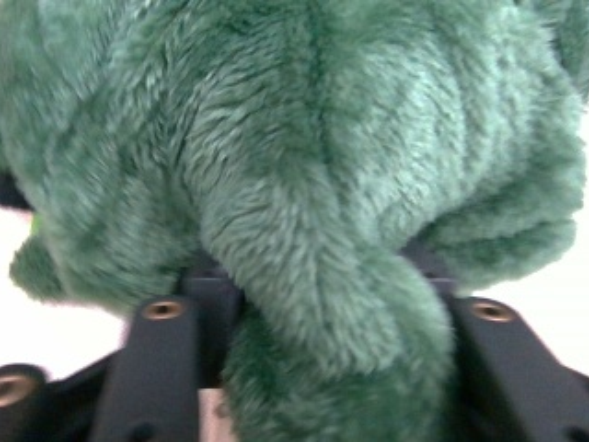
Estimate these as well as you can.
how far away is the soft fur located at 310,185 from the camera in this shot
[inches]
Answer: 3.0 inches
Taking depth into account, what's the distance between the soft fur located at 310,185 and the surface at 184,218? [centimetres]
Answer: 3.1 centimetres
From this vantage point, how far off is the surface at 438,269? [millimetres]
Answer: 86 millimetres
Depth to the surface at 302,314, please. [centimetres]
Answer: 7.2 centimetres
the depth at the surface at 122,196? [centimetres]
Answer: 8.7 centimetres
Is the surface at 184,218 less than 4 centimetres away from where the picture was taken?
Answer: No
